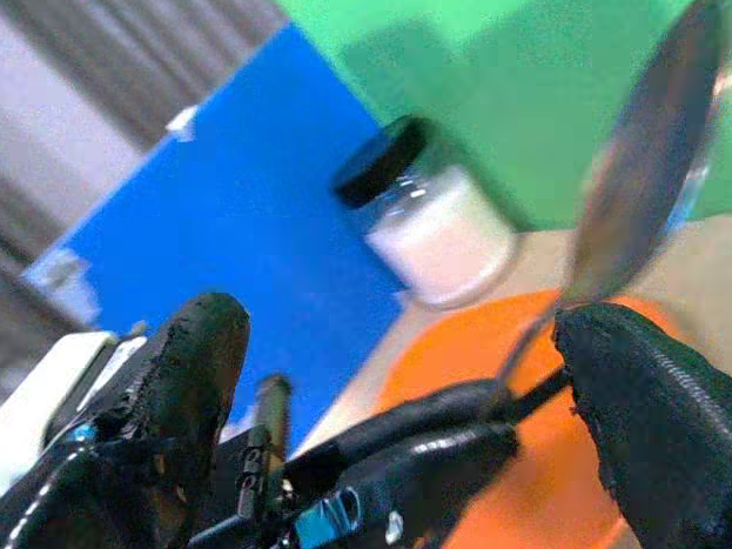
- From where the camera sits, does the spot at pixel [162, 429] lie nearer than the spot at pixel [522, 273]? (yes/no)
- yes
